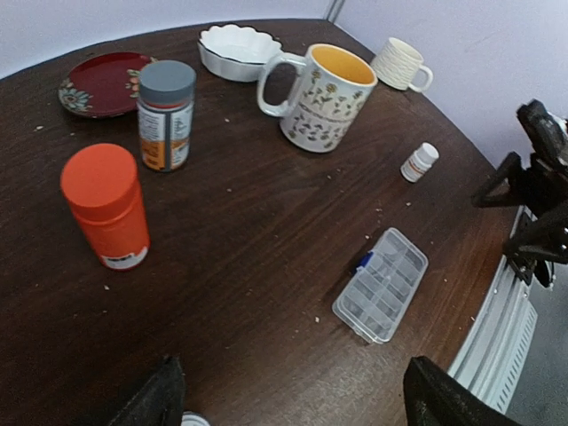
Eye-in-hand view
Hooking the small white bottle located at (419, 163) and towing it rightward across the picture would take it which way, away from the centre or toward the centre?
away from the centre
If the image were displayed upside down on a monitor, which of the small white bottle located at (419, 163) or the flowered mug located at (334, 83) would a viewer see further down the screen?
the flowered mug
